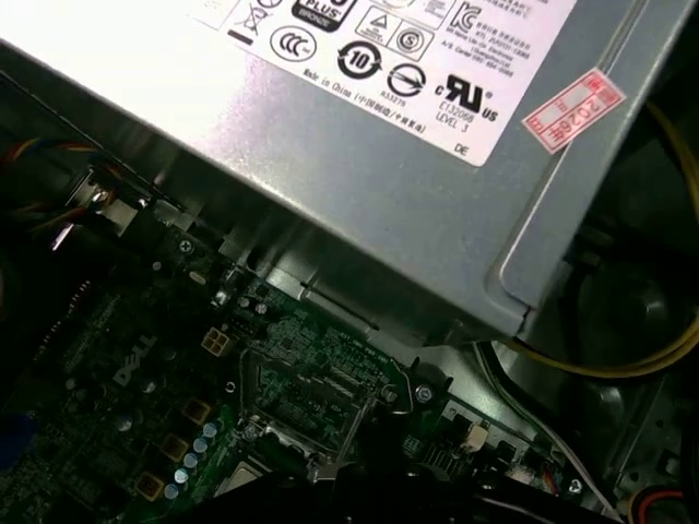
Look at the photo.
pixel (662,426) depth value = 191 millimeters
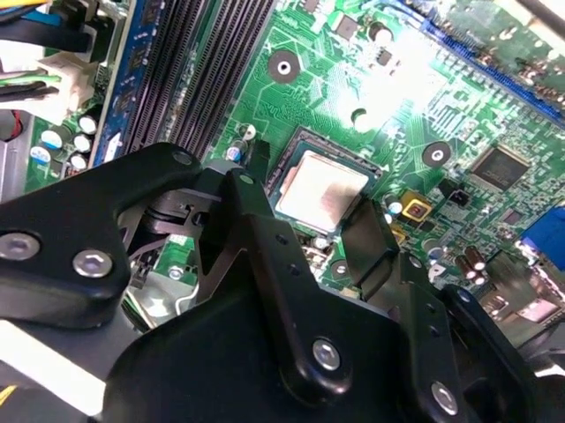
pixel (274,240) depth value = 88 millimeters
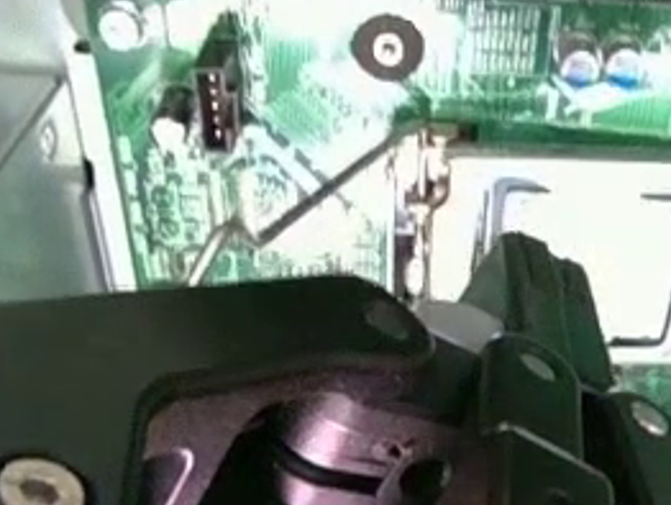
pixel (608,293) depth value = 187 millimeters
